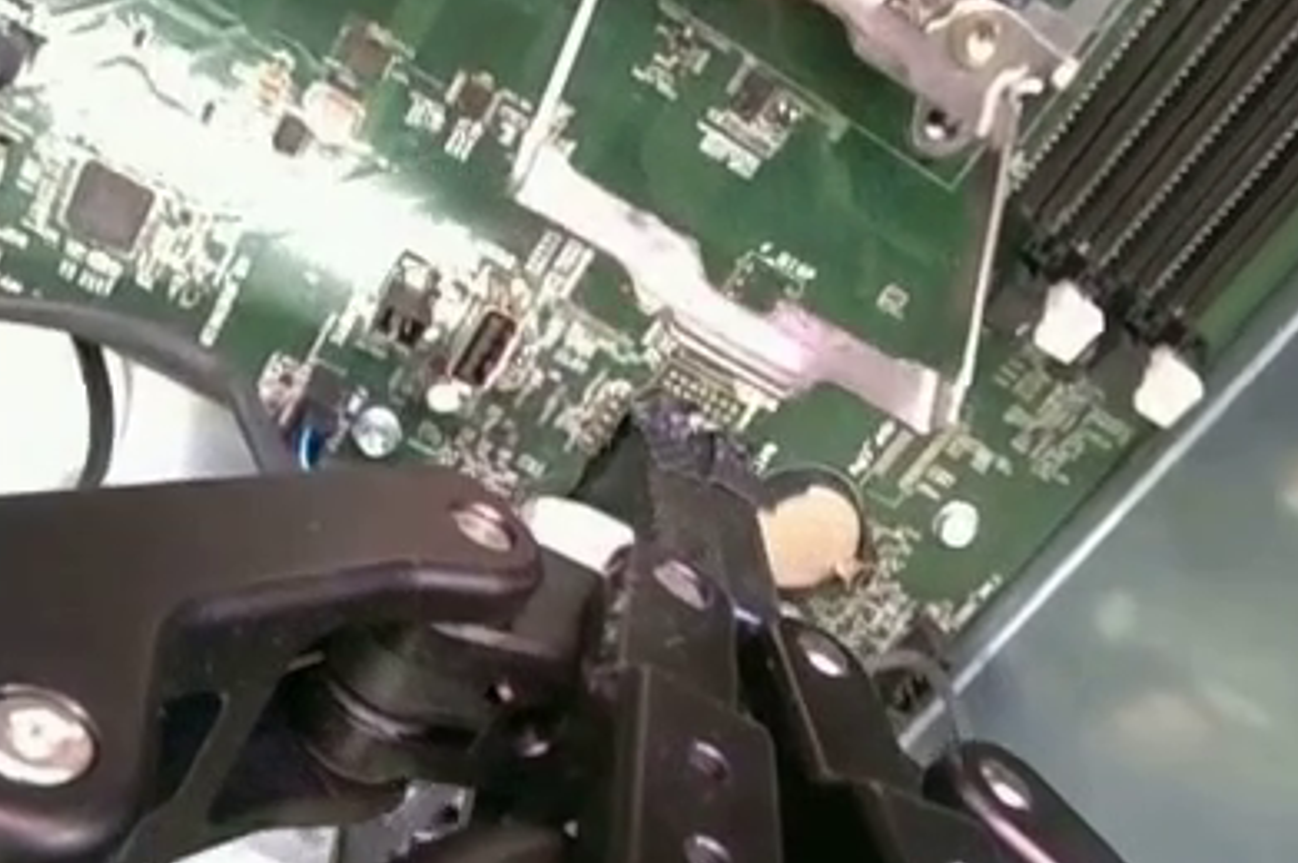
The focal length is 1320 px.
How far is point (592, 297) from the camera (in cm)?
20.7
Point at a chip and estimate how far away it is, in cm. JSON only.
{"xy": [107, 207], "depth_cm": 19.7}
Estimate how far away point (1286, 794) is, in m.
0.169
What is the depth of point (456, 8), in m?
0.183
